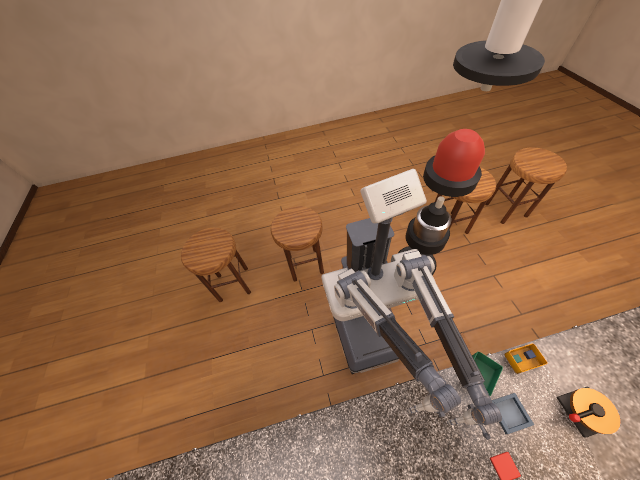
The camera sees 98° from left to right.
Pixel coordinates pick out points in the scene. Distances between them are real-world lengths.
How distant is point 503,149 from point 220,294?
3.925 metres

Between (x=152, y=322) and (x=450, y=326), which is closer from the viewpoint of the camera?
(x=450, y=326)

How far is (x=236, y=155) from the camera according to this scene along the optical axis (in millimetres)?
4015

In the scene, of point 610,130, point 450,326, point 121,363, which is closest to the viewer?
point 450,326

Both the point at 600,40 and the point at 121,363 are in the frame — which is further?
the point at 600,40

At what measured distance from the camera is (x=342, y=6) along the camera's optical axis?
10.556ft

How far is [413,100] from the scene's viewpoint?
443.0 cm

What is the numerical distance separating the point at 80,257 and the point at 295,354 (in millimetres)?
2753

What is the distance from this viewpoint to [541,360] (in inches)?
53.27

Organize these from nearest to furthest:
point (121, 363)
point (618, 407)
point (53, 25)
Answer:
point (618, 407), point (121, 363), point (53, 25)

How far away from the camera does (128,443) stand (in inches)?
82.38

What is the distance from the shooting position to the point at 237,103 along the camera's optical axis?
3.761 m

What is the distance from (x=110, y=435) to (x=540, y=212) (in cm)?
449.3

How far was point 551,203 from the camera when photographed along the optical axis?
3.079 m

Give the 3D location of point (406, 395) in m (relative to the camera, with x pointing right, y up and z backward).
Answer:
(0.419, -0.752, -1.340)

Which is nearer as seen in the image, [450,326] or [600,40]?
[450,326]

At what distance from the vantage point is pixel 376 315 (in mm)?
1167

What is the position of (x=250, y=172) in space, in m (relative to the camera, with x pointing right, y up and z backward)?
(-0.948, 0.920, -3.776)

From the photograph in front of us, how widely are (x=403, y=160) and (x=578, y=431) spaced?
10.194 feet

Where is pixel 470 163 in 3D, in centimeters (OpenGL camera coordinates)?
(66.1, 33.6, -121.6)

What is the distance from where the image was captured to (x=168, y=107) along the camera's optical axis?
11.732 ft

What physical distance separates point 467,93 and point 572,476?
491.7cm

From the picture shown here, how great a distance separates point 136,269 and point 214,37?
2.732 m
